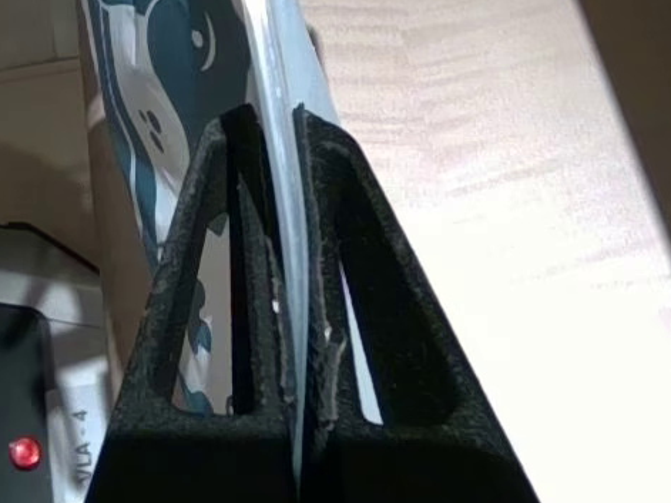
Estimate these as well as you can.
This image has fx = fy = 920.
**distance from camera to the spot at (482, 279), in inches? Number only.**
13.6

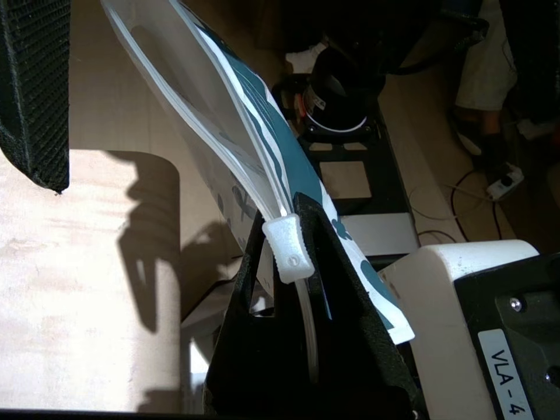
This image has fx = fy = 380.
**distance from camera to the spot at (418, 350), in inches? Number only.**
8.3

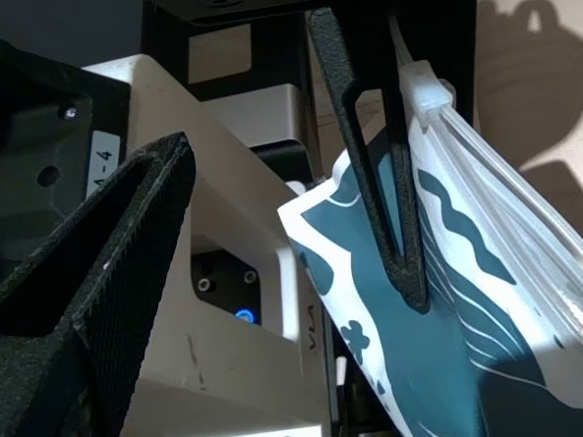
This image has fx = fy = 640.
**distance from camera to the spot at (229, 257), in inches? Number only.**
19.5

